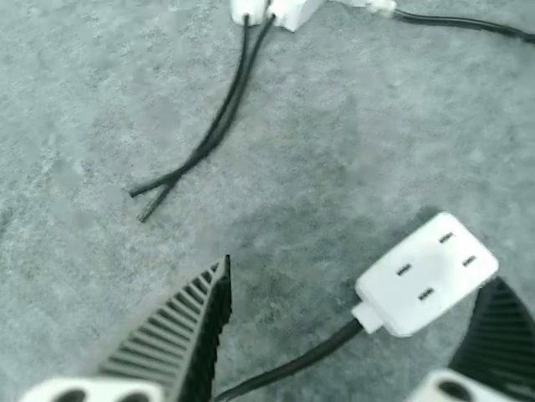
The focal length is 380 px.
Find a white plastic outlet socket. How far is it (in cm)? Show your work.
Location: (440, 263)
Opposite edges: (362, 323), (475, 238)
Apparent size = √((475 - 362)² + (323 - 238)²) = 141 px
True size ≈ 5.6 cm
Distance from the camera = focal length × true size / apparent size = 380 × 5.6 / 141 = 15.1 cm
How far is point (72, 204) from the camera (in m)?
0.20
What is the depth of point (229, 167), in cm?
19.8
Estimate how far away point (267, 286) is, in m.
0.17
